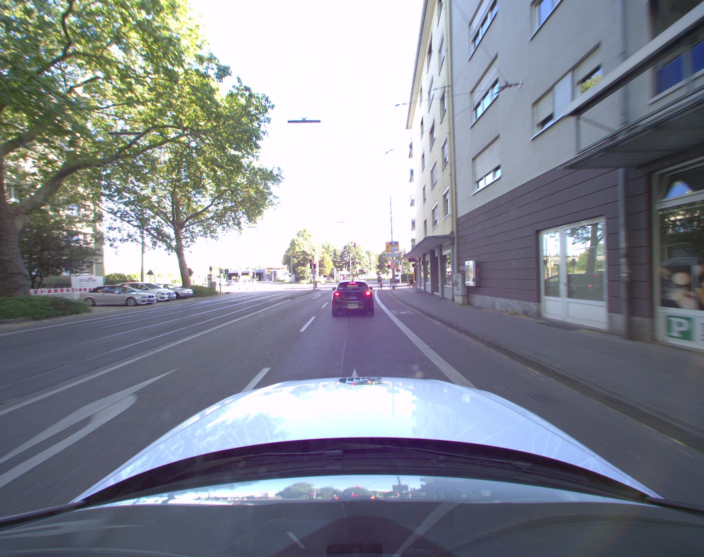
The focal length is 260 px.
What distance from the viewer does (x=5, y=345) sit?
6696 mm

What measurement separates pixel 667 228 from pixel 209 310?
66.9 ft

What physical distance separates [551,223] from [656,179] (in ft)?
7.02

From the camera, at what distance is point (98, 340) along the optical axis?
712 cm

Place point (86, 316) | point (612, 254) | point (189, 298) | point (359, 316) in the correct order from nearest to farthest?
point (612, 254)
point (359, 316)
point (86, 316)
point (189, 298)

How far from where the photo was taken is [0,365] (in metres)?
5.05

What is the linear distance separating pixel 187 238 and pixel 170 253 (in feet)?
22.9

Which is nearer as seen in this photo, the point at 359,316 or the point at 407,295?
the point at 359,316

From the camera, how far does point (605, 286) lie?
5.47 m

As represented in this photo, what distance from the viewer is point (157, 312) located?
13.2 metres

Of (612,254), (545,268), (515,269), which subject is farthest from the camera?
(515,269)

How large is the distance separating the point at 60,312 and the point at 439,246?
20.2 meters

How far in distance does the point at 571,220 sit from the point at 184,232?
1310 inches

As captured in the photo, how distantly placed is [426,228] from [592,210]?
16.6 meters

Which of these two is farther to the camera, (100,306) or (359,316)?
(100,306)

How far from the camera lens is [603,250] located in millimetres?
5572

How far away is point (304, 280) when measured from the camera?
73784 mm

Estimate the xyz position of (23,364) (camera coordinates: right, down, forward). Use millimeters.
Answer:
(-6300, 1634, 4974)

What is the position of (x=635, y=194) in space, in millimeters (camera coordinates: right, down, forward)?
(5137, -1504, 4854)

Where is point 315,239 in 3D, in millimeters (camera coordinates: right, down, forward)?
(-11743, -10630, 75070)

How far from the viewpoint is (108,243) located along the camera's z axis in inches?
953

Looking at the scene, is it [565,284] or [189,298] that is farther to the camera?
[189,298]

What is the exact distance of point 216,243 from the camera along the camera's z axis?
33859 mm
